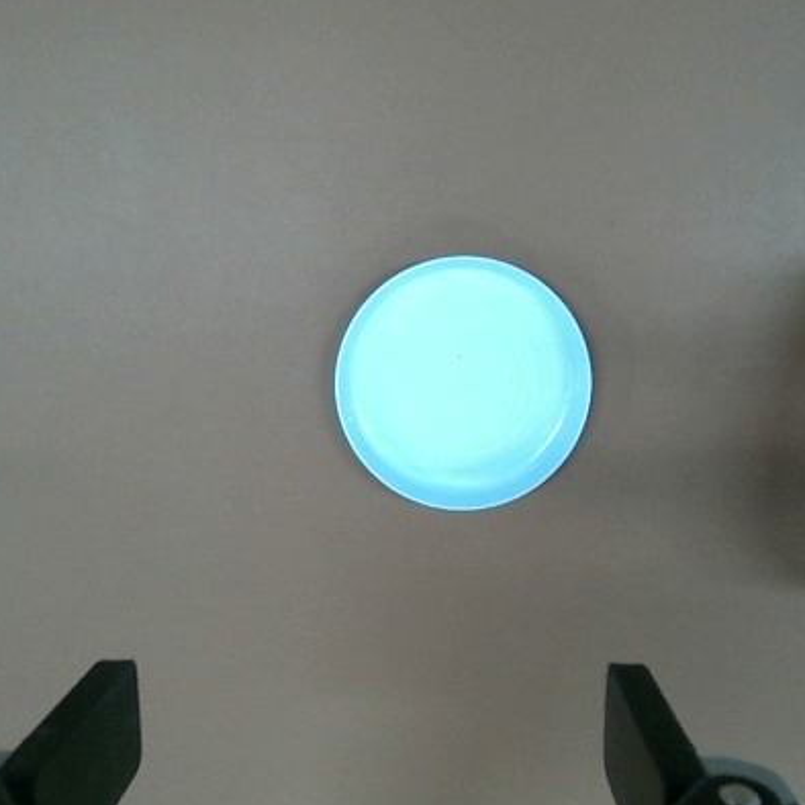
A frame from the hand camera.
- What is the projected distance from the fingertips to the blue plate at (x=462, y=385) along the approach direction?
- 43.0 centimetres.
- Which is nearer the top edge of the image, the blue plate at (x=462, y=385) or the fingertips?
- The blue plate at (x=462, y=385).
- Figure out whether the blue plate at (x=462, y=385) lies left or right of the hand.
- Right.
